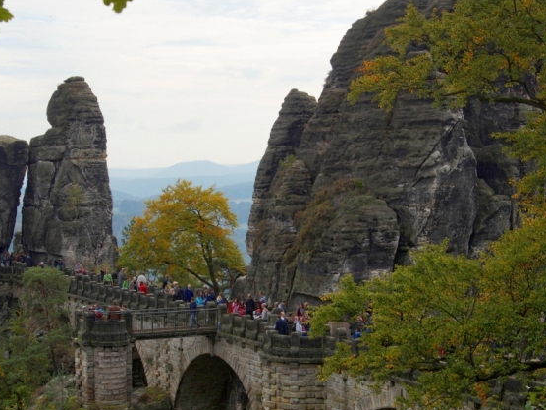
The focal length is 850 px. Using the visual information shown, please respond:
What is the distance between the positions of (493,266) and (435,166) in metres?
20.0

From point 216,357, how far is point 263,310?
3.18 meters

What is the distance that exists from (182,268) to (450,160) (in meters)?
18.8

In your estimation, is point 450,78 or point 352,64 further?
point 352,64

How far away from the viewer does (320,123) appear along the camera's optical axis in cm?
4171

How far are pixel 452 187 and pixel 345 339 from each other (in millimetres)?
11827

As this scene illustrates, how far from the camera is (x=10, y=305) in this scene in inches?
1876

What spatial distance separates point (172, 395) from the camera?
3297 cm

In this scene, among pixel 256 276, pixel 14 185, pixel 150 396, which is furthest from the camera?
pixel 14 185

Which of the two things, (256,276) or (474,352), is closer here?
(474,352)

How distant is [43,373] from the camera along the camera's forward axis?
38250mm

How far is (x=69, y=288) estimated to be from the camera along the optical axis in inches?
1654

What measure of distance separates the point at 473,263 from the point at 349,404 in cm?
1026

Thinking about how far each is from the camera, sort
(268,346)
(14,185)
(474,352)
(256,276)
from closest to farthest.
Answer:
(474,352)
(268,346)
(256,276)
(14,185)

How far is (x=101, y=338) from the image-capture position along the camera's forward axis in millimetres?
30168

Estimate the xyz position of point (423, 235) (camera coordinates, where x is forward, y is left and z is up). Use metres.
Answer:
(33.64, -5.96, -1.21)

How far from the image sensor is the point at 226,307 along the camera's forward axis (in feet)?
101

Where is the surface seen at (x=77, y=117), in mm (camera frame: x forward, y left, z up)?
(52045, 12082, 5390)

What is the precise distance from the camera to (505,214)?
35589 millimetres

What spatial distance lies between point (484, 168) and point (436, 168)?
4.71 meters

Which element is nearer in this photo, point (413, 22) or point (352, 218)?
point (413, 22)

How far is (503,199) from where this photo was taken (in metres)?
35.8

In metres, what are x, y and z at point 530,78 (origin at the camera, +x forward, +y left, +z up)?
(36.63, -11.03, 5.42)
